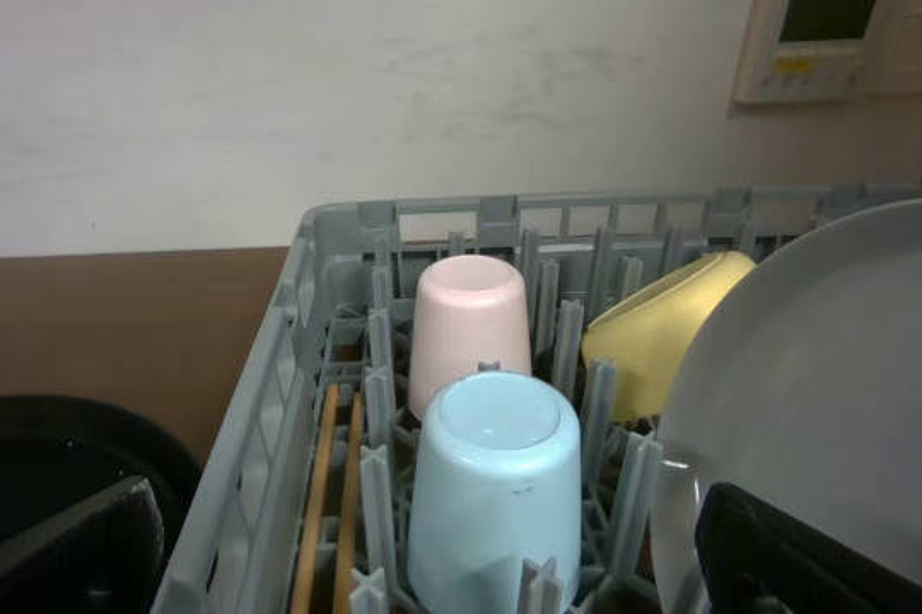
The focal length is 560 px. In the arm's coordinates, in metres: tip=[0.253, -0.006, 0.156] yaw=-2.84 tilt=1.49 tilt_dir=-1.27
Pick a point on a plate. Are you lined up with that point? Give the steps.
Plate: at (818, 410)
Spot straight below the gripper: below the picture
Offset right in the picture: about 0.144 m
Offset up in the picture: about 0.091 m
Picture right, in the arm's axes = (cos(yaw), sin(yaw)) = (cos(-2.84), sin(-2.84)) = (-0.955, -0.297)
Picture up, in the arm's axes = (-sin(yaw), cos(yaw)) = (0.297, -0.955)
Move = offset right * picture right + offset up * picture up = 0.144 * (-0.955, -0.297) + 0.091 * (0.297, -0.955) = (-0.110, -0.130) m
New position = tip + move = (0.253, -0.006) + (-0.110, -0.130) = (0.143, -0.136) m
Length of the move = sqrt((-0.110)^2 + (-0.130)^2) = 0.170 m
Lined up (within 0.02 m)? 0.170 >= 0.02, so no
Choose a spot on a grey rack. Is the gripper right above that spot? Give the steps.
Grey rack: at (589, 244)
Spot straight below the gripper: below the picture
Offset right in the picture: about 0.124 m
Offset up in the picture: about 0.328 m
Picture right, in the arm's axes = (cos(yaw), sin(yaw)) = (cos(-2.84), sin(-2.84)) = (-0.955, -0.297)
Picture up, in the arm's axes = (-sin(yaw), cos(yaw)) = (0.297, -0.955)
Move = offset right * picture right + offset up * picture up = 0.124 * (-0.955, -0.297) + 0.328 * (0.297, -0.955) = (-0.021, -0.350) m
New position = tip + move = (0.253, -0.006) + (-0.021, -0.350) = (0.232, -0.356) m
Length of the move = sqrt((-0.021)^2 + (-0.350)^2) = 0.351 m
Lined up (within 0.02 m)? 0.351 >= 0.02, so no
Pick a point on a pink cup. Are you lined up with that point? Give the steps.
Pink cup: at (468, 307)
Spot straight below the gripper: below the picture
Offset right in the picture: about 0.022 m
Offset up in the picture: about 0.184 m
Picture right, in the arm's axes = (cos(yaw), sin(yaw)) = (cos(-2.84), sin(-2.84)) = (-0.955, -0.297)
Picture up, in the arm's axes = (-sin(yaw), cos(yaw)) = (0.297, -0.955)
Move = offset right * picture right + offset up * picture up = 0.022 * (-0.955, -0.297) + 0.184 * (0.297, -0.955) = (0.034, -0.182) m
New position = tip + move = (0.253, -0.006) + (0.034, -0.182) = (0.287, -0.188) m
Length of the move = sqrt(0.034^2 + (-0.182)^2) = 0.185 m
Lined up (within 0.02 m)? 0.185 >= 0.02, so no
